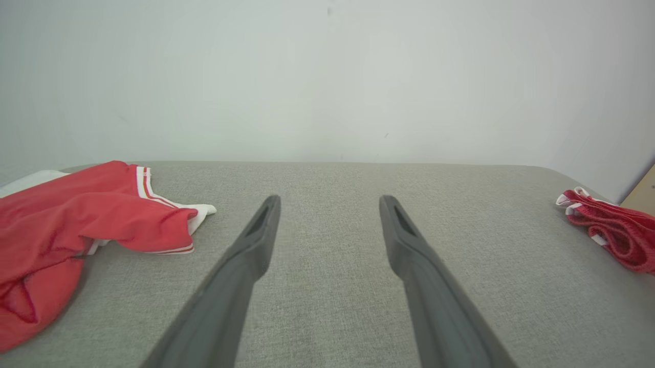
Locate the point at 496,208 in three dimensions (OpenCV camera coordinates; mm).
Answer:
(249, 47, 357)

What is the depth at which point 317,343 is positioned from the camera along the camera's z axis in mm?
180

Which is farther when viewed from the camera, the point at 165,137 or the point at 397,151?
the point at 397,151

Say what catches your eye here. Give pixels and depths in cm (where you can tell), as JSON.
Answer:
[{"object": "crumpled garment", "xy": [77, 220], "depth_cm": 20.0}, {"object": "folded garment", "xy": [614, 235]}]

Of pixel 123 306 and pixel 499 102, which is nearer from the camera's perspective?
pixel 123 306

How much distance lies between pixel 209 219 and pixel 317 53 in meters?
0.382

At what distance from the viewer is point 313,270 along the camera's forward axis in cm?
22.9

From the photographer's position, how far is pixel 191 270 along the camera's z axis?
0.711 ft

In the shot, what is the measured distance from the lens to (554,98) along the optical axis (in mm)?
668

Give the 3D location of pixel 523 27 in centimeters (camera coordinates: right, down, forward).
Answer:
(46.1, -34.8, 55.1)

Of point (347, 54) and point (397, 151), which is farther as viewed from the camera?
point (397, 151)

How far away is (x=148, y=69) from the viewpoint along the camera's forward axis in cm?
44.7

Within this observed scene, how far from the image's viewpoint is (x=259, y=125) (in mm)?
542

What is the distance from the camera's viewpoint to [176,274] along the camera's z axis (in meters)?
0.212

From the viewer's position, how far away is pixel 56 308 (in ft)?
0.540

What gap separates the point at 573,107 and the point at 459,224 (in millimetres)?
736

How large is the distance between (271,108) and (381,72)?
0.816 ft

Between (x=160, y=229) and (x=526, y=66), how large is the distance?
0.820m
